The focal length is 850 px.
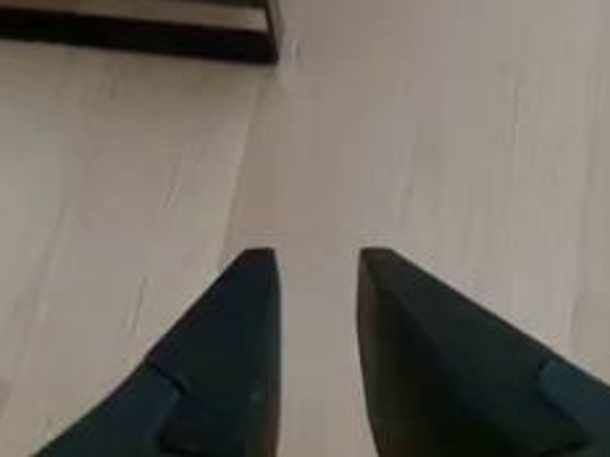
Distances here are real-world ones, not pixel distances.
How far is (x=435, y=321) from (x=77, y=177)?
0.567ft

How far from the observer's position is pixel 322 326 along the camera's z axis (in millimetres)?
226

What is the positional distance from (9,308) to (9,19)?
0.088 meters

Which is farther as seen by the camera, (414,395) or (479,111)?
(479,111)

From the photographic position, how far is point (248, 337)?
0.264 ft

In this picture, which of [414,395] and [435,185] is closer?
[414,395]

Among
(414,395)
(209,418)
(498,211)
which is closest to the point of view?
(209,418)

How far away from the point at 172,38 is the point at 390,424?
0.176 meters

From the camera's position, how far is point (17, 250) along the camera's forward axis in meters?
0.233

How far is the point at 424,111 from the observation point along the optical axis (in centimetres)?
24.1

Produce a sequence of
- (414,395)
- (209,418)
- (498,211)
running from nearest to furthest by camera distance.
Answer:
(209,418) → (414,395) → (498,211)

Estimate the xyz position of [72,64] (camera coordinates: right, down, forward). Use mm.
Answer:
(-70, -49, 248)

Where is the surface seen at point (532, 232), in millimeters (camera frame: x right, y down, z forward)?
(60, 1, 231)

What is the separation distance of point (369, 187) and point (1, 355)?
10.9cm

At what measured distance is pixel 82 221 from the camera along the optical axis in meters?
0.235

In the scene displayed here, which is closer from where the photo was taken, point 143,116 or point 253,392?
point 253,392

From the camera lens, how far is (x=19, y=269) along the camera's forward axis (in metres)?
0.232

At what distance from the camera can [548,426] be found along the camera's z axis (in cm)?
6.6

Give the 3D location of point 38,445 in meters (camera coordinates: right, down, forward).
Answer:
(-0.069, 0.055, 0.219)

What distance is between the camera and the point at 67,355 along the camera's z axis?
8.86 inches

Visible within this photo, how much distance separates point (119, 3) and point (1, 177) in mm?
61

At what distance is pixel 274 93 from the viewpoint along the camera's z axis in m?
0.244
